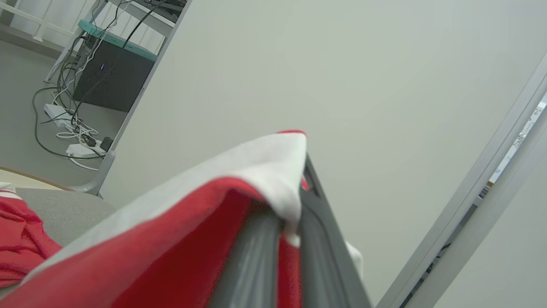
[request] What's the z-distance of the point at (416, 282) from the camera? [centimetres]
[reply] Around 53 centimetres.
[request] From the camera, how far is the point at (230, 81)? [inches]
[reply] Around 33 inches.
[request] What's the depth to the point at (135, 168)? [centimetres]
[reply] Around 101 centimetres.
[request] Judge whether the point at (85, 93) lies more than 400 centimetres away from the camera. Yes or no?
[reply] No.
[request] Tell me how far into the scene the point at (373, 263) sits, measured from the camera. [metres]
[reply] Around 0.57 metres.
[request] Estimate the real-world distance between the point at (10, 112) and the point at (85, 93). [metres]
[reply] Around 0.55 metres.
